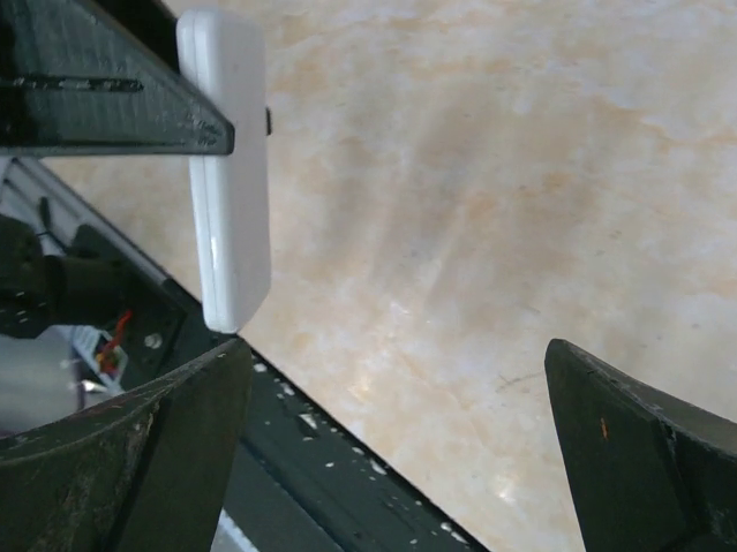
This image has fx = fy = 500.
Query: How much more distant than the spot at 120,422 is the spot at 316,394?
A. 60 cm
B. 28 cm
Result: B
Query: Roughly how far is the spot at 521,478 from the spot at 316,394 in the actual scene?
A. 16 cm
B. 29 cm
C. 102 cm
D. 55 cm
Result: A
Query: depth of the spot at 712,284
A. 24 cm
B. 12 cm
Result: A
